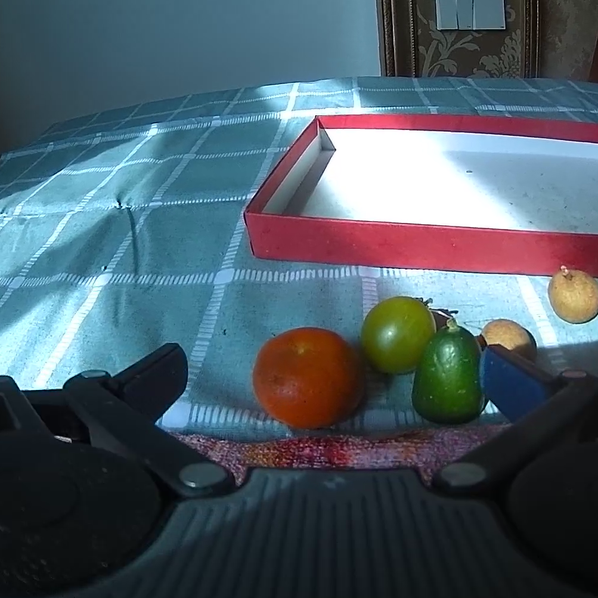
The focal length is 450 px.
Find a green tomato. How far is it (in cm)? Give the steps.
Position in the image: (397, 334)
Endpoints: (376, 369), (415, 297)
Size in the image = sqrt((415 - 376)^2 + (369 - 297)^2) = 82 px
Real size: about 3.6 cm
Distance from the camera = focal length * real size / size in the image = 450 * 3.6 / 82 = 19.8 cm
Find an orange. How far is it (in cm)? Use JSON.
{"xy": [308, 377], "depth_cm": 16.2}
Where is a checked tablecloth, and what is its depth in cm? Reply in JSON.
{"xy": [47, 243], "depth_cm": 32.2}
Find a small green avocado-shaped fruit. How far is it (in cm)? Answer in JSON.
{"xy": [449, 374], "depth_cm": 16.1}
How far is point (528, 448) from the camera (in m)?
0.067
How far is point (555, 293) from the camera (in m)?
0.208
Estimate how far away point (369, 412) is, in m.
0.178
